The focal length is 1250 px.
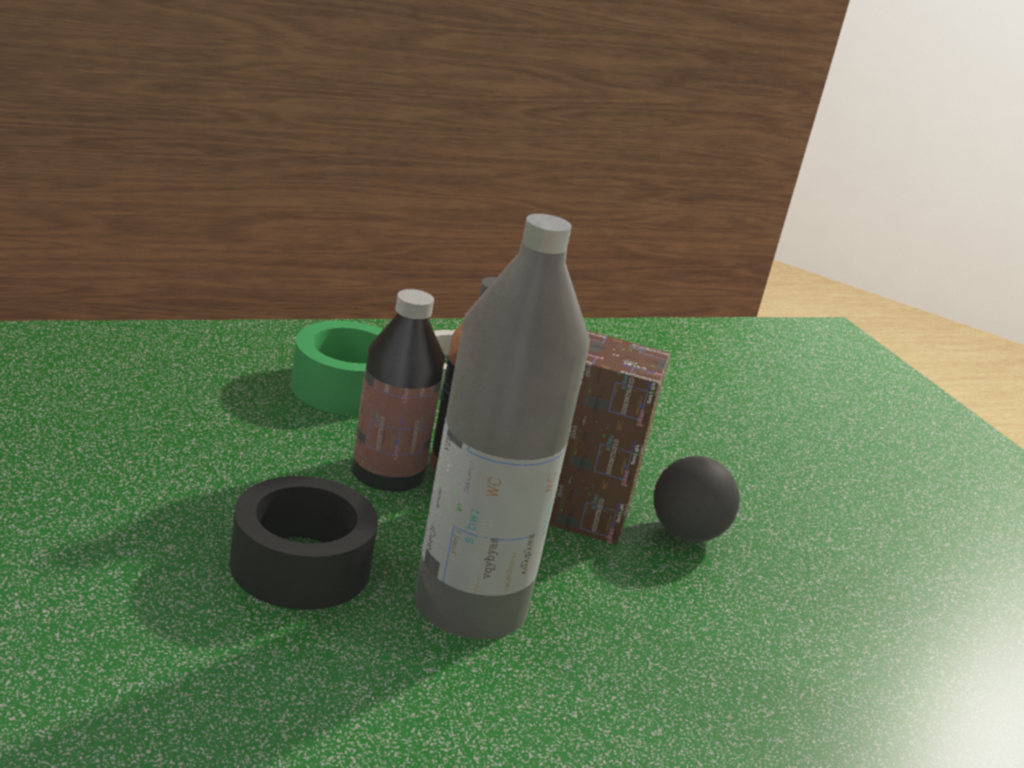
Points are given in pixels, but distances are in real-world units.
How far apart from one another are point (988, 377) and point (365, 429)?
10.282 feet

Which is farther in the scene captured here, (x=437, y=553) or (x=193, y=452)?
(x=193, y=452)

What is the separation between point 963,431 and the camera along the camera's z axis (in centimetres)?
139.7

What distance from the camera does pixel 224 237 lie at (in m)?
1.470

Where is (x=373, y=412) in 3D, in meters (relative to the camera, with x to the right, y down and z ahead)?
(-0.116, 0.024, 1.046)

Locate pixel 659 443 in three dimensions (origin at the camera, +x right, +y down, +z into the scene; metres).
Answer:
(0.147, 0.059, 1.241)

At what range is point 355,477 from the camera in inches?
42.67

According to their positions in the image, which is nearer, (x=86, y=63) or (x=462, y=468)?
(x=462, y=468)

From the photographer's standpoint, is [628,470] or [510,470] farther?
[628,470]

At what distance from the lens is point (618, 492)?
3.417 feet

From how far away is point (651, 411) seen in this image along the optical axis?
1.004m

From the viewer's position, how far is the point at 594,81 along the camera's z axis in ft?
5.108

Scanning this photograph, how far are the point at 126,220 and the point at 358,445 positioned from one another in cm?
51.8

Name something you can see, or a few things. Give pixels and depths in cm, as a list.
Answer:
- bottle (399,398): 103.2 cm

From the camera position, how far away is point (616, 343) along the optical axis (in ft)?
3.435

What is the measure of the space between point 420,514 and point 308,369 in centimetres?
20.6

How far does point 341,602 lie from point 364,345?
37.7 centimetres

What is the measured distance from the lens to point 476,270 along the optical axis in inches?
63.96
